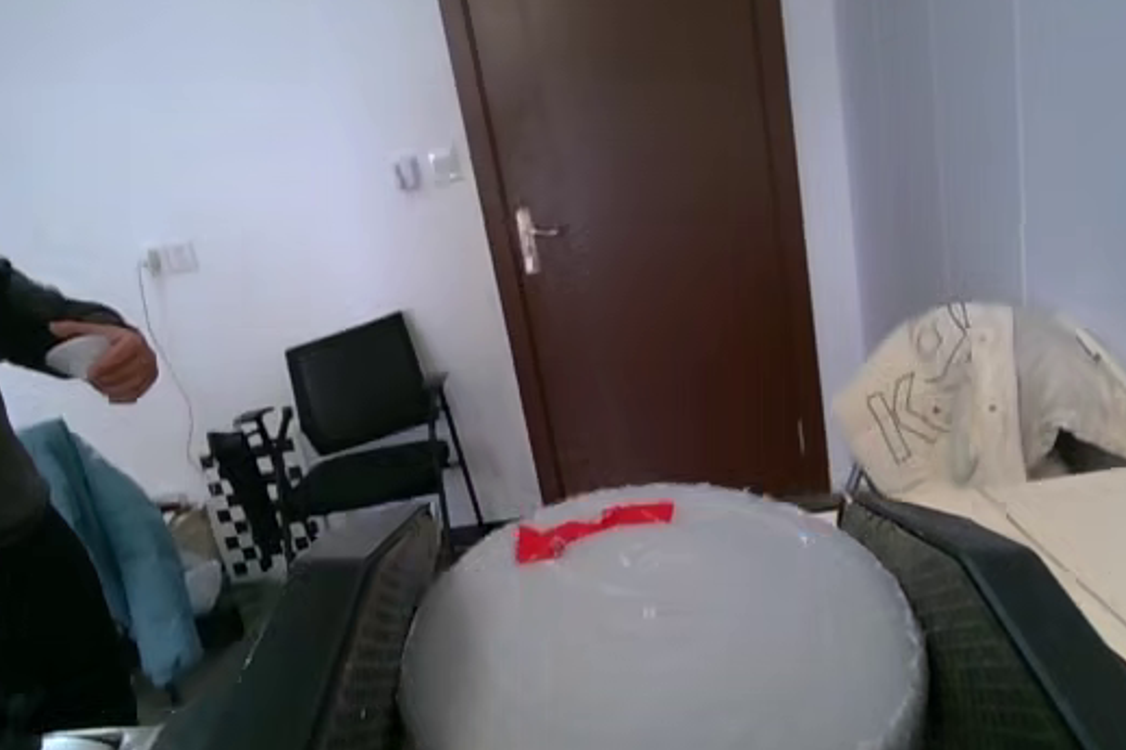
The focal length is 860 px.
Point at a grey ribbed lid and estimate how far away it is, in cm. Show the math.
Position in the image: (664, 722)
Edges: (403, 704), (922, 704)
Span in pixels = 922 - 403 = 519 px
True span ≈ 4.6 cm
Depth = focal length × true span / span in pixels = 860 × 4.6 / 519 = 7.6 cm
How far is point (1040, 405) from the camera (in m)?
1.150
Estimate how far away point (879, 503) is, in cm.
9.5
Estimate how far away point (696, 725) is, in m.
0.072
